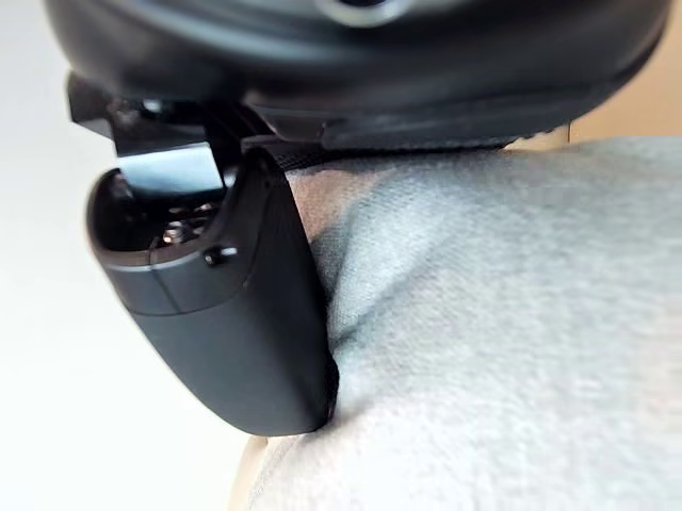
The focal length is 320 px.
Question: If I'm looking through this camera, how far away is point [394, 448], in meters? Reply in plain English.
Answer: Point [394, 448] is at a depth of 0.069 meters.

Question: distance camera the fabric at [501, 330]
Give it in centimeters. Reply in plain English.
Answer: The estimated depth of the fabric at [501, 330] from the camera is 6.5 centimeters.

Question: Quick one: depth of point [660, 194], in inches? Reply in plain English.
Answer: The distance from the camera to point [660, 194] is 2.4 inches.

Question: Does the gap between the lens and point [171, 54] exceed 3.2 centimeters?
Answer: yep

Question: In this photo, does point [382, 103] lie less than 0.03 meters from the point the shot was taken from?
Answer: nope

